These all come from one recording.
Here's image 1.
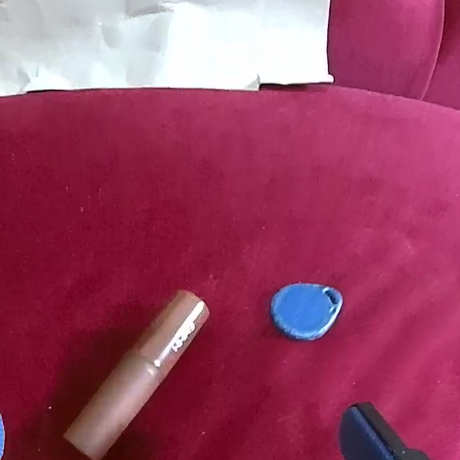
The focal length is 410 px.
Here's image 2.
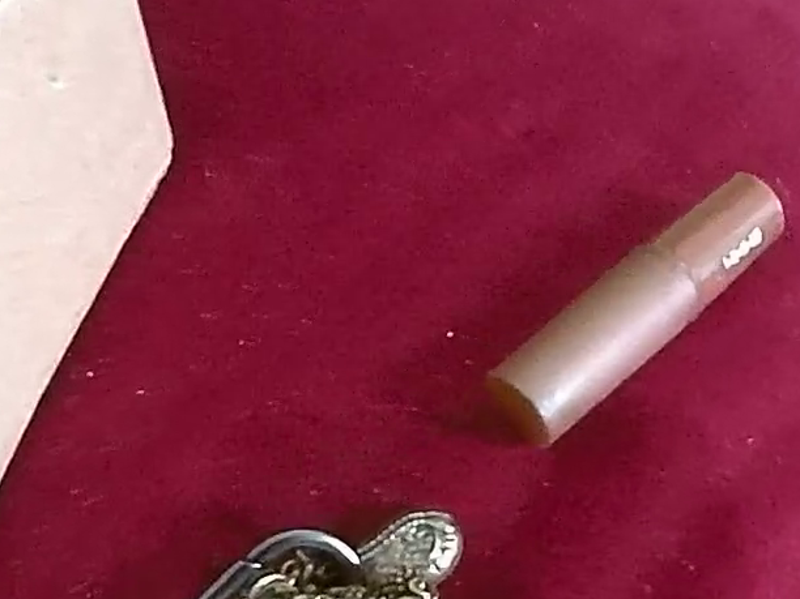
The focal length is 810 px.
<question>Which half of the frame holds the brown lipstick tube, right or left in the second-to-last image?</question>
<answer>Left.</answer>
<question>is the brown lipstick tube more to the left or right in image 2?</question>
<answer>Right.</answer>
